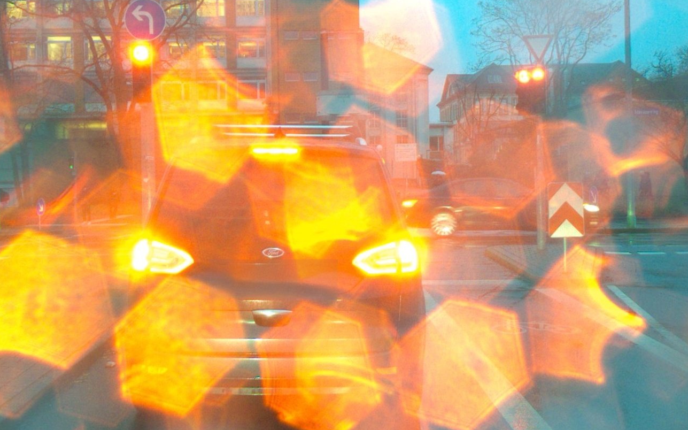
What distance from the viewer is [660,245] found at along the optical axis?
12105 mm

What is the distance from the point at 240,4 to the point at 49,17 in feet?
8.90

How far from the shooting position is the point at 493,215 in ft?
41.6

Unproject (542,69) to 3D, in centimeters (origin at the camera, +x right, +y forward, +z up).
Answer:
(287, 1242, 200)

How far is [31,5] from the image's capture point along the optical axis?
11955mm

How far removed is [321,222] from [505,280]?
27.4ft

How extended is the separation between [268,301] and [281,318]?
0.11m

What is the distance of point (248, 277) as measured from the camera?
4.69 metres

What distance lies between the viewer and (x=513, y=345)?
12.4 metres

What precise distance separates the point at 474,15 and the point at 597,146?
4175mm

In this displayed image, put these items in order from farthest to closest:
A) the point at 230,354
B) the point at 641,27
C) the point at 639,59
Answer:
the point at 639,59 > the point at 641,27 > the point at 230,354

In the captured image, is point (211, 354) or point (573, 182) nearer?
point (211, 354)

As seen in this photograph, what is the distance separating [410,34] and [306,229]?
37.5ft

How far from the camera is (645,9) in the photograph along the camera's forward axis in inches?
584

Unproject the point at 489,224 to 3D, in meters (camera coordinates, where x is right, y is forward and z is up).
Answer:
(2.13, 12.64, -0.14)

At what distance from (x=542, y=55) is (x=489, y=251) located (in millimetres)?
4507

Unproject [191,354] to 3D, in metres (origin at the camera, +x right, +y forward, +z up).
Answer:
(-0.81, 4.63, -0.71)

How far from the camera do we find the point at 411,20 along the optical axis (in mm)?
15616

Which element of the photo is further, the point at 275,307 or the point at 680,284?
the point at 680,284

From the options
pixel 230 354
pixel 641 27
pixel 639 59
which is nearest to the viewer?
pixel 230 354

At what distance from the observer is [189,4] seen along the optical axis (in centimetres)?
1248

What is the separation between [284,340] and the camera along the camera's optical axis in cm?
468

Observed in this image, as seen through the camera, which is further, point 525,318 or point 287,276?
point 525,318
